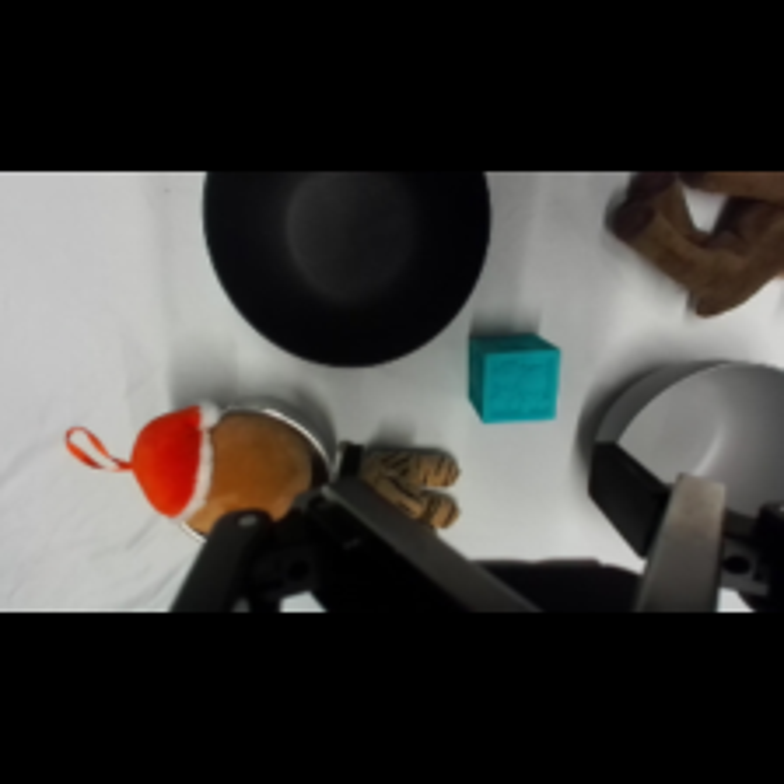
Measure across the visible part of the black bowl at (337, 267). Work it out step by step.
Real size ≈ 16.9 cm
Edges: (218, 269), (481, 269)
Apparent size = 481 - 218 = 263 px
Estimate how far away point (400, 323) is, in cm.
31.1
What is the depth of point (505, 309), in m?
0.34
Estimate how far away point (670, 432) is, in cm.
38.5
